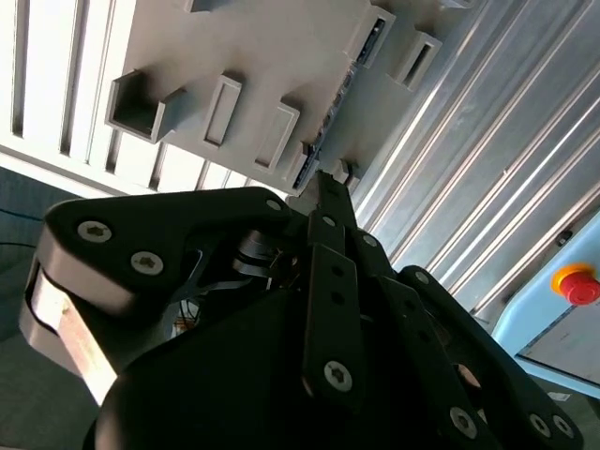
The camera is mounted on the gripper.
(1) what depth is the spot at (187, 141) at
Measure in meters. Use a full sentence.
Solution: The spot at (187, 141) is at a depth of 0.307 m.
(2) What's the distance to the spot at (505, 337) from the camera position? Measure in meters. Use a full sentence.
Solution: The distance between the lens and the spot at (505, 337) is 0.372 m.
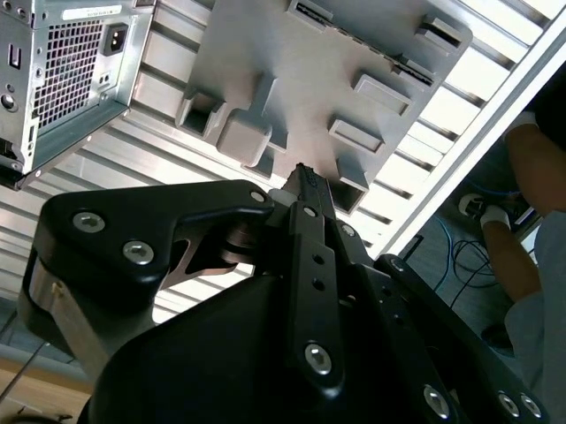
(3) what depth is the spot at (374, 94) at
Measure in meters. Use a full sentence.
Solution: The spot at (374, 94) is at a depth of 0.329 m.
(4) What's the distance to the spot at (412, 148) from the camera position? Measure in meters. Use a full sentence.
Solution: The distance between the lens and the spot at (412, 148) is 0.370 m.
